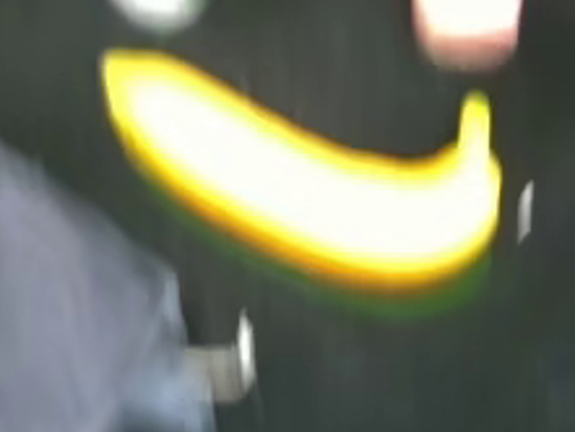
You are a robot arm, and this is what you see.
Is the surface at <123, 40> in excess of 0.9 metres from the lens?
no
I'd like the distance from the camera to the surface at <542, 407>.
The surface at <542, 407> lies at roughly 0.371 metres from the camera.
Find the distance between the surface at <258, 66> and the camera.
Looking through the camera, the surface at <258, 66> is about 0.385 metres away.
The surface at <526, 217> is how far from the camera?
The distance between the lens and the surface at <526, 217> is 0.408 metres.
